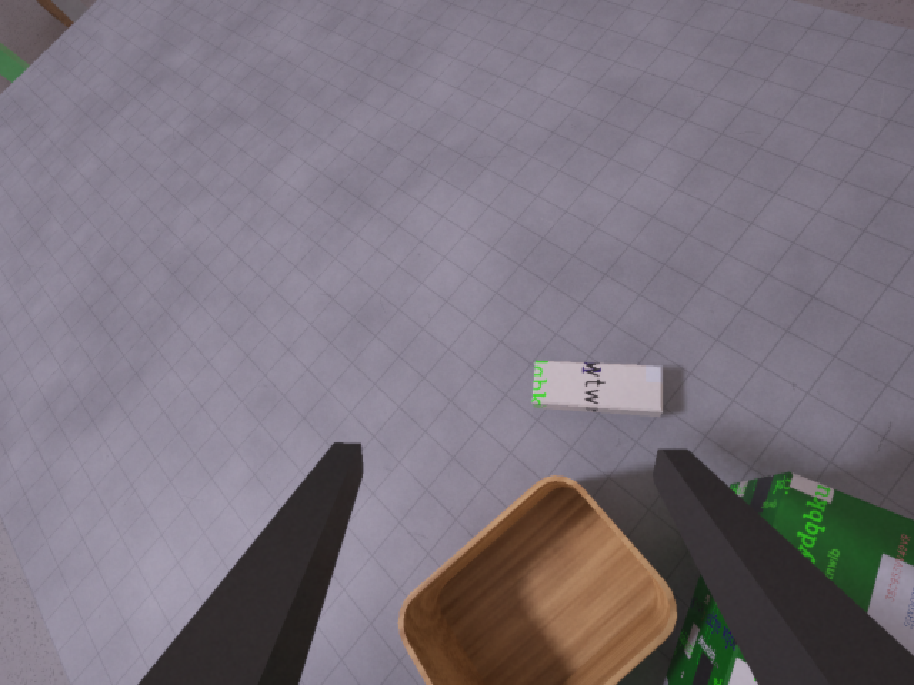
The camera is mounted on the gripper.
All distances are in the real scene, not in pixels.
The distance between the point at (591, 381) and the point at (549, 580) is 0.083m.
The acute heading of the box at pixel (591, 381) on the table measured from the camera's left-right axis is 8°.
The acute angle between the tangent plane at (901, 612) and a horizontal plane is 0°.
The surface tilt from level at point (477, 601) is 0°.
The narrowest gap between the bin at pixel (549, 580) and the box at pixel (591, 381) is 0.031m.
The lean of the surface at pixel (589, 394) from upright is 90°.
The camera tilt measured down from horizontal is 65°.
